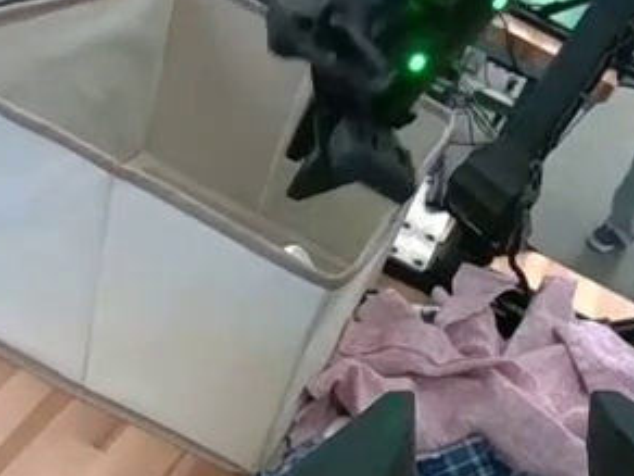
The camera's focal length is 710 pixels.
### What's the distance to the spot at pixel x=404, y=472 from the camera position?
8.5 cm

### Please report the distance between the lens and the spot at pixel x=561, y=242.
262.9 cm

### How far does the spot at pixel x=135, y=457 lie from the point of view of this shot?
52.0 cm

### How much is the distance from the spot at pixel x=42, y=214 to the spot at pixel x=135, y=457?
18.1 cm

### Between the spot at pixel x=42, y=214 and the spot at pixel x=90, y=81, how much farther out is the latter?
16.3 cm

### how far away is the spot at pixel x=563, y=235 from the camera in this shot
266.4 cm

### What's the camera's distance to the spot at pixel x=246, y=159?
75.1 cm

